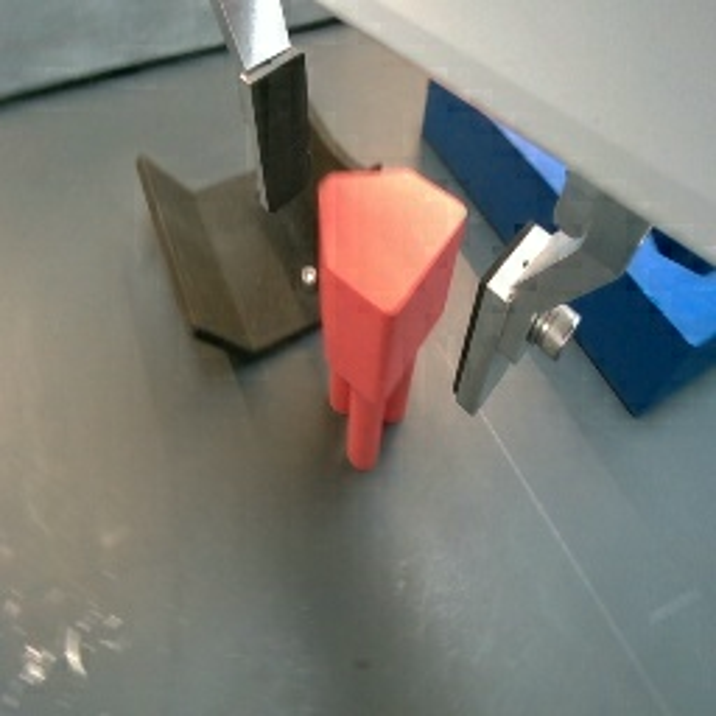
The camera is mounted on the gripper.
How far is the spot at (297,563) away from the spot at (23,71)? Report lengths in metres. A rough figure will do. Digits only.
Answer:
0.38
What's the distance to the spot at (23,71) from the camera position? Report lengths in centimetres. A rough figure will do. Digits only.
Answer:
36
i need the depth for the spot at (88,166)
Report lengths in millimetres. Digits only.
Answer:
325
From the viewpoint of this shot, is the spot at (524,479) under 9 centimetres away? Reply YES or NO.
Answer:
NO
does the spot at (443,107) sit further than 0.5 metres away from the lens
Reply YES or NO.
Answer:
NO
